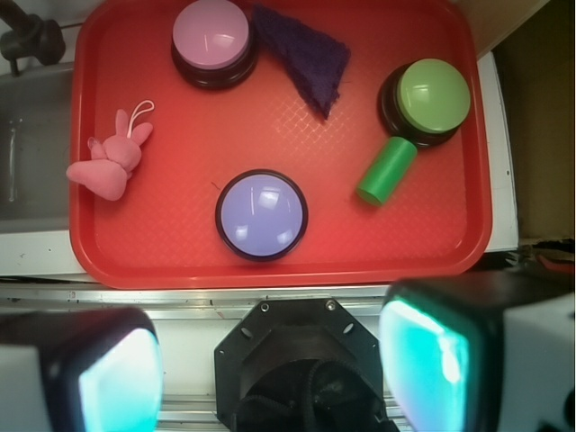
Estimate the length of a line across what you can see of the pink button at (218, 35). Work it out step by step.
Real size ~ 8.0 cm
Opposite edges: (173, 35), (248, 35)
Size in the image = 248 - 173 = 75 px
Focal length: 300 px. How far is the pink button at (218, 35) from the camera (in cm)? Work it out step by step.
Depth = focal length * real size / size in the image = 300 * 8.0 / 75 = 32.0 cm
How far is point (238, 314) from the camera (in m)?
0.312
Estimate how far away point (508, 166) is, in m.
0.322
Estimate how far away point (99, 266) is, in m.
0.306
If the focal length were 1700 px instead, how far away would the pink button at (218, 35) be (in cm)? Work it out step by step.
Depth = focal length * real size / size in the image = 1700 * 8.0 / 75 = 181.3 cm
